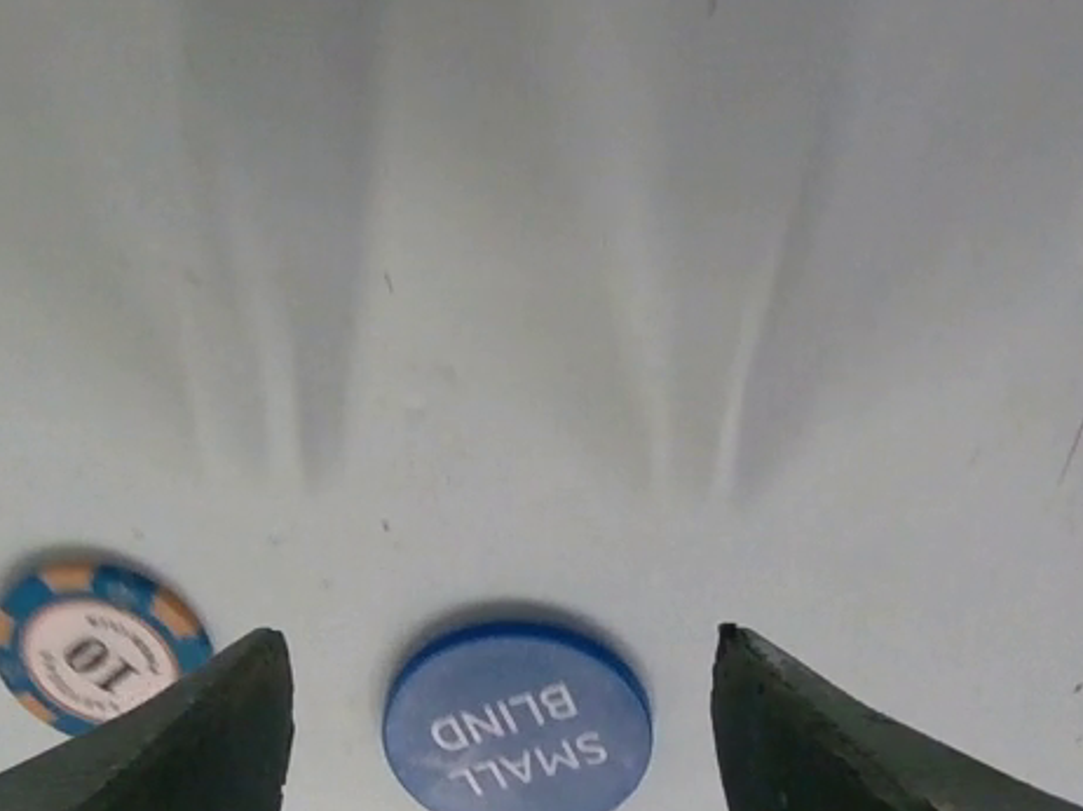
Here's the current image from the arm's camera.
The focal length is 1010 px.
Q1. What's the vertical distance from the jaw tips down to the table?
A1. 2.0 centimetres

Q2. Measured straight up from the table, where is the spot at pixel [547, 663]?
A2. 0.0 centimetres

